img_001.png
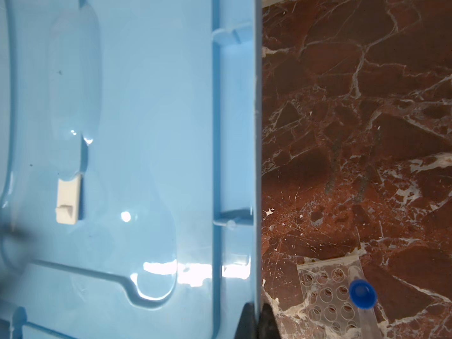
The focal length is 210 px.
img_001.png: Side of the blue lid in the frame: right.
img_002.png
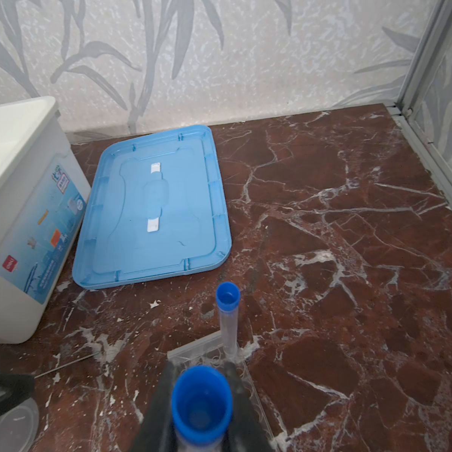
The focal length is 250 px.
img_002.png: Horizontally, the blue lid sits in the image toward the left.
